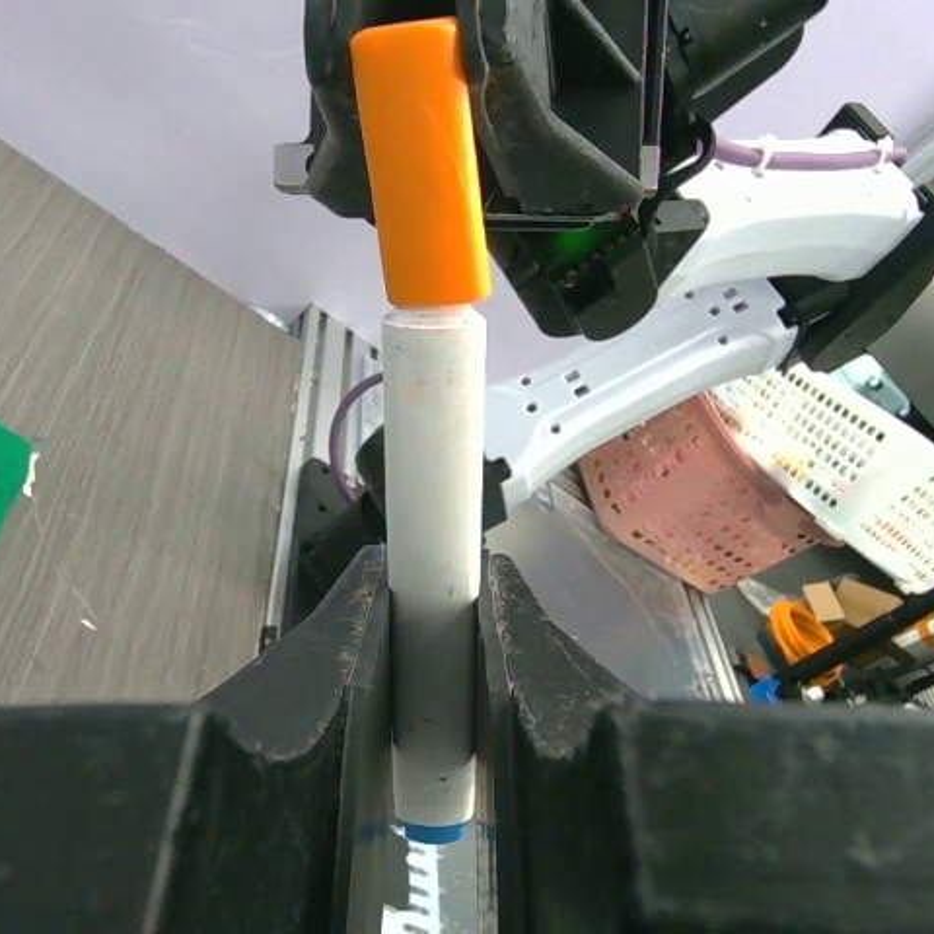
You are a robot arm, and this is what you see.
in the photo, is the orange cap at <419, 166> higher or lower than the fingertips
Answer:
higher
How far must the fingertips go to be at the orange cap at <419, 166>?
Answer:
7.8 cm
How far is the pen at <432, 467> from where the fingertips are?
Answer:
4.9 cm
